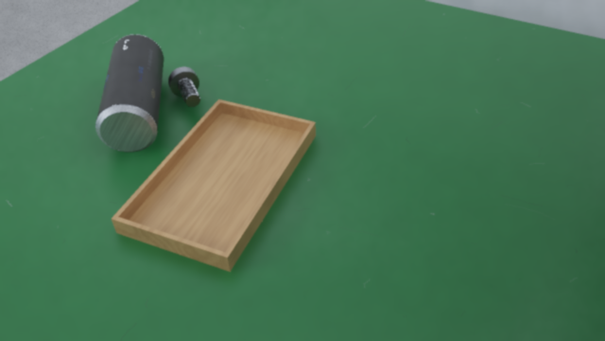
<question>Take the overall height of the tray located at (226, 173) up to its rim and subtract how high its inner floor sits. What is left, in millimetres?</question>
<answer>13 mm.</answer>
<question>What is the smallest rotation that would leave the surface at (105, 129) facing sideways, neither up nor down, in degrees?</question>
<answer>0 degrees.</answer>
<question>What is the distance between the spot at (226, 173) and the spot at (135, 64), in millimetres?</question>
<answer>147 mm.</answer>
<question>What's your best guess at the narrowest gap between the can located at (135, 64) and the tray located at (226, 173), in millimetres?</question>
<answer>25 mm.</answer>
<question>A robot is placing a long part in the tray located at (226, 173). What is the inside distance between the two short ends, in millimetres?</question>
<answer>163 mm.</answer>
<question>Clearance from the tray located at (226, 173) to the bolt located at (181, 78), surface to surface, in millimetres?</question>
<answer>19 mm.</answer>
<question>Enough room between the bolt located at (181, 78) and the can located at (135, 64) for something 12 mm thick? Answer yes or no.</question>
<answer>No.</answer>
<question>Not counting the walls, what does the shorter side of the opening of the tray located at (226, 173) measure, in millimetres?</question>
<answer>95 mm.</answer>
